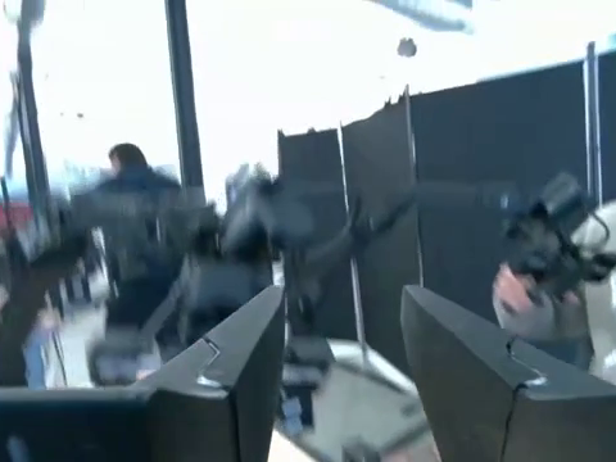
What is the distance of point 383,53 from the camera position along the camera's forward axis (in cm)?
306.4

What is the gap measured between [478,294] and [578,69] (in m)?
1.16

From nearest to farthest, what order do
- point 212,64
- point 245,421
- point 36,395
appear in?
point 36,395
point 245,421
point 212,64

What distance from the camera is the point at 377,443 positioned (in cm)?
208.5

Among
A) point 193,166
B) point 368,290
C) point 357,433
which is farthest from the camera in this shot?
point 368,290

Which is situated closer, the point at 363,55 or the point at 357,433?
the point at 357,433

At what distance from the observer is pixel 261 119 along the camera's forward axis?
3.37 m

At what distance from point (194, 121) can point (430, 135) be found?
67.65 inches

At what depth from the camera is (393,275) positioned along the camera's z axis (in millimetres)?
2657

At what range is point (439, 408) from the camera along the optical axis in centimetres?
8.3

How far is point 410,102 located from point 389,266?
3.331ft

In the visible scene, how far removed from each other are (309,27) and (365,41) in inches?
17.50

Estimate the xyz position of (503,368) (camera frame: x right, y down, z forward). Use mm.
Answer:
(30, 21, 64)

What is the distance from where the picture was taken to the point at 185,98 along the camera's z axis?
0.81 metres

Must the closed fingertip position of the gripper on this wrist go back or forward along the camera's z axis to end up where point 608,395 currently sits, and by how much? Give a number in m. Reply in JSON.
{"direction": "back", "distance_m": 0.066}

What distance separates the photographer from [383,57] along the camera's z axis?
3.07 meters

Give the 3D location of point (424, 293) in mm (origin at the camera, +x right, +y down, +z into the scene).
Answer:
(28, 15, 98)

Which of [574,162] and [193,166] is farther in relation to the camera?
[574,162]

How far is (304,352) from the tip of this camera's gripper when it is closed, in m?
0.26

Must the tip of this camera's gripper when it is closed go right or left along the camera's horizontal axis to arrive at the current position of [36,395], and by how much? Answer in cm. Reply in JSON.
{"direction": "left", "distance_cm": 3.4}

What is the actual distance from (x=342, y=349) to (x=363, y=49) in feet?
7.54

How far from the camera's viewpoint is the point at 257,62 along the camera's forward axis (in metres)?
3.29

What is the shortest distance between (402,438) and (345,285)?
1271 mm

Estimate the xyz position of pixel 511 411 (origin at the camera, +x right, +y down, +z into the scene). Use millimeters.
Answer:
(30, 27, 60)

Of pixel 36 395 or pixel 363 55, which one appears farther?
pixel 363 55

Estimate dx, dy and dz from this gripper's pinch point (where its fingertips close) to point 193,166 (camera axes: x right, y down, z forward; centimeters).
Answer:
(-23.6, -14.7, 70.9)

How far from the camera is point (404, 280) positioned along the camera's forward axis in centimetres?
253.9
